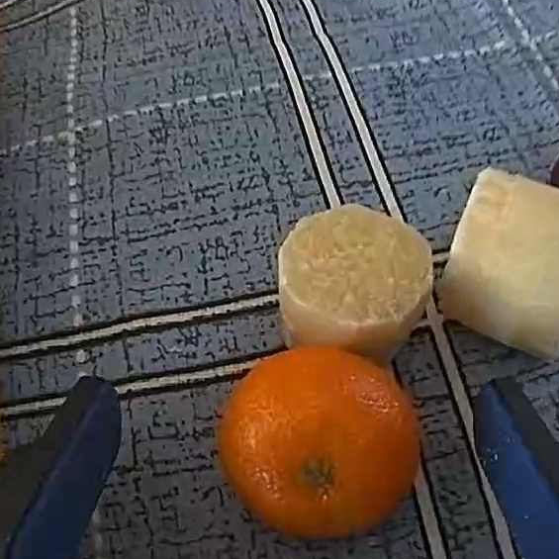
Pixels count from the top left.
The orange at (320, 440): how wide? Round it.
4 cm
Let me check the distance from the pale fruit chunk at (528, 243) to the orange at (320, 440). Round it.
6 cm
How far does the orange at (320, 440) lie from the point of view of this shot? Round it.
10 cm
